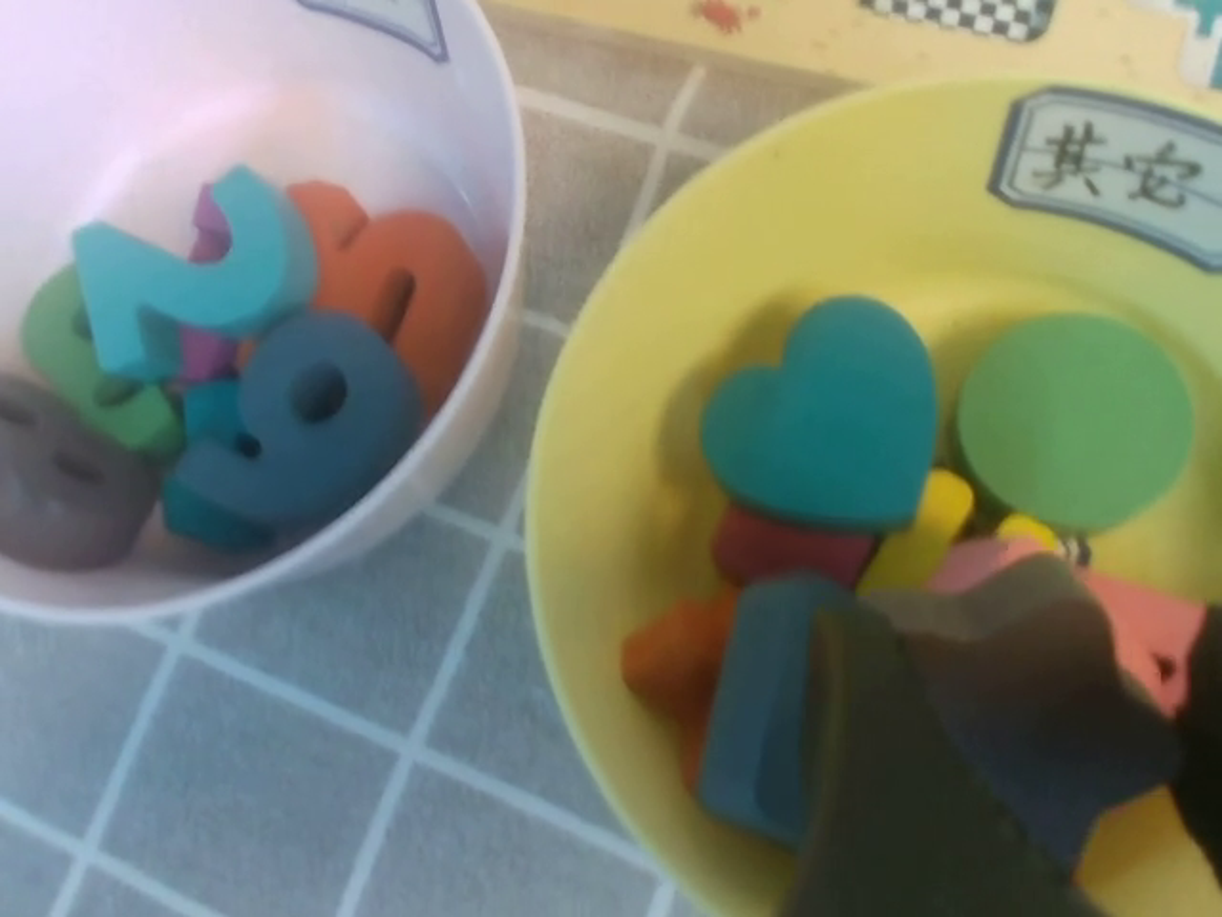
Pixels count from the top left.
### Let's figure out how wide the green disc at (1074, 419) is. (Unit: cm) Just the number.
3.3

